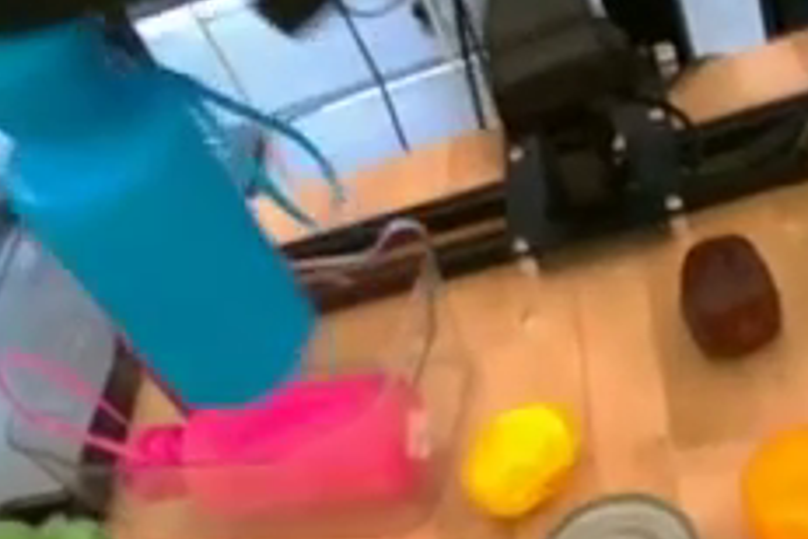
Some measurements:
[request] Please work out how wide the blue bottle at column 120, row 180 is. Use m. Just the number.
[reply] 0.069
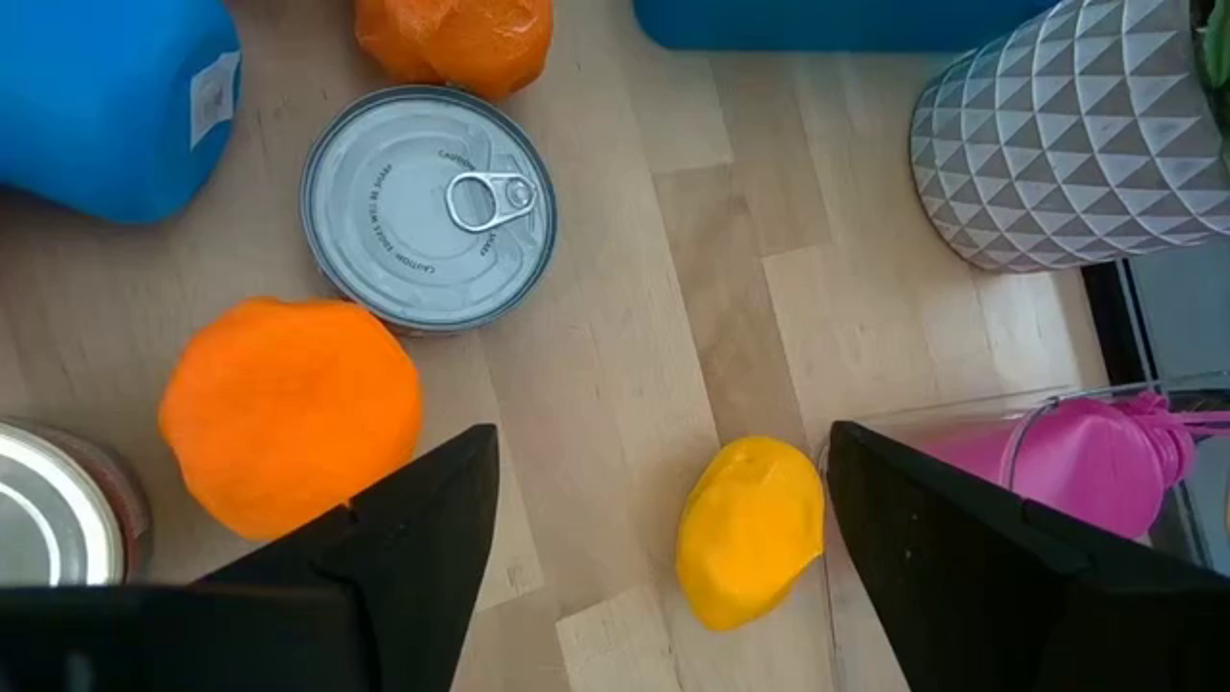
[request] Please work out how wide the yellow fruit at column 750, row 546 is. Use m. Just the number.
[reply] 0.050
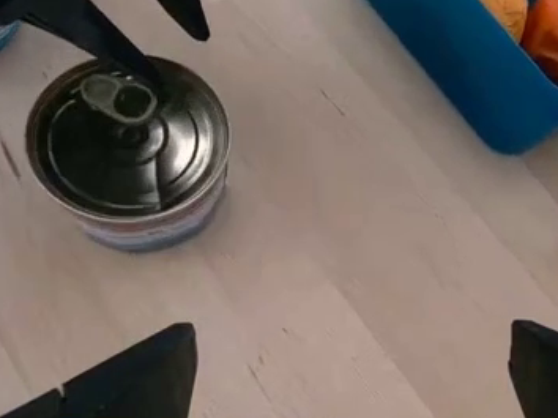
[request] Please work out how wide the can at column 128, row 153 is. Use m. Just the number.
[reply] 0.081
